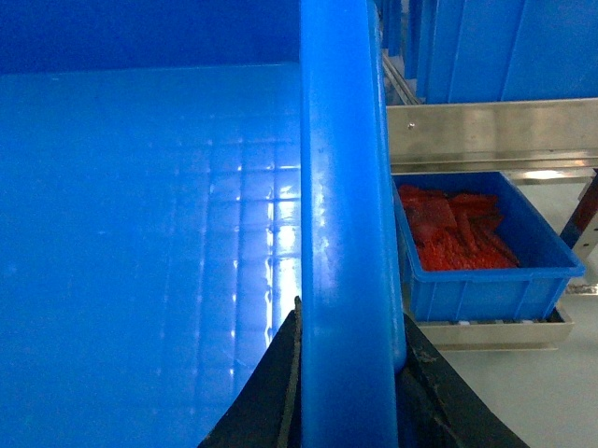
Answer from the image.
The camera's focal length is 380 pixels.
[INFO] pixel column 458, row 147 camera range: 53.7 cm
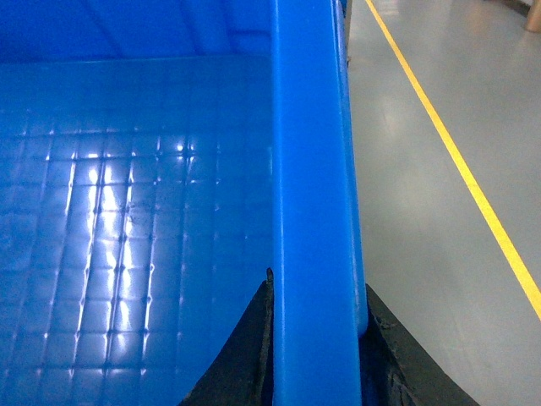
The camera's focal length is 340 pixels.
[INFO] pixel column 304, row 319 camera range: 6.6 cm
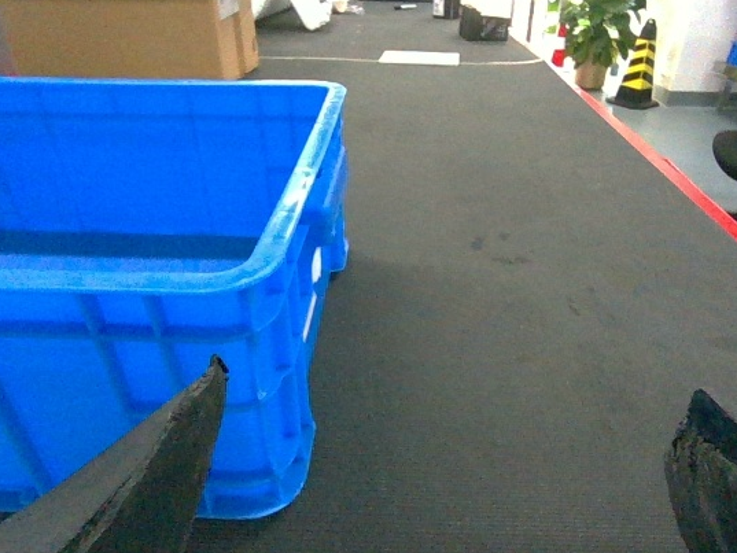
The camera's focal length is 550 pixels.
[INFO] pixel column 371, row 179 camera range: 78.7 cm
